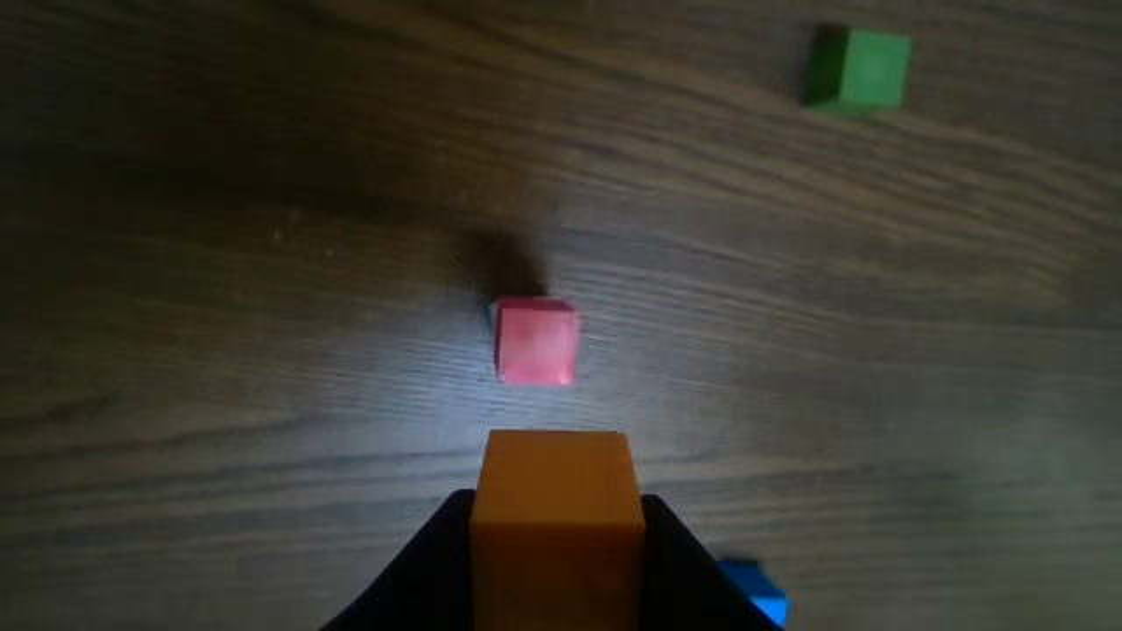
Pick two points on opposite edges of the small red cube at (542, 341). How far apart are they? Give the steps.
Real span ≈ 2.7 cm
Edges: (497, 341), (577, 341)
Span in the image = 577 - 497 = 80 px
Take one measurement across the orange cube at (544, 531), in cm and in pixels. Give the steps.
Real span ≈ 2.4 cm
Edges: (470, 531), (644, 531)
Span in the image = 644 - 470 = 174 px
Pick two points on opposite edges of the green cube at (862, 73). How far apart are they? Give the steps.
Real span ≈ 3.6 cm
Edges: (810, 64), (905, 81)
Span in the image = √((905 - 810)² + (81 - 64)²) = 97 px
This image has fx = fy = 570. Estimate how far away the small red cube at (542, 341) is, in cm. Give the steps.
Distance from the camera = focal length × real span / span in the image = 570 × 2.7 / 80 = 19.2 cm
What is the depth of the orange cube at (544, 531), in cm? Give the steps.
Distance from the camera = focal length × real span / span in the image = 570 × 2.4 / 174 = 7.9 cm
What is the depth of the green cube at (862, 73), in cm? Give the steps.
Distance from the camera = focal length × real span / span in the image = 570 × 3.6 / 97 = 21.2 cm
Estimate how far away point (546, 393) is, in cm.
24.8
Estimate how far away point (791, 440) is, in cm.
27.3
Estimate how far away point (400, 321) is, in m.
0.232
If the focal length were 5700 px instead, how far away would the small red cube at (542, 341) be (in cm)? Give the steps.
Distance from the camera = focal length × real span / span in the image = 5700 × 2.7 / 80 = 192.4 cm
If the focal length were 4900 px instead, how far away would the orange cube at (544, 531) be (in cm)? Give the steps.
Distance from the camera = focal length × real span / span in the image = 4900 × 2.4 / 174 = 67.6 cm
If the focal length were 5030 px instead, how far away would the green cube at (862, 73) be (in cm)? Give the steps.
Distance from the camera = focal length × real span / span in the image = 5030 × 3.6 / 97 = 186.7 cm
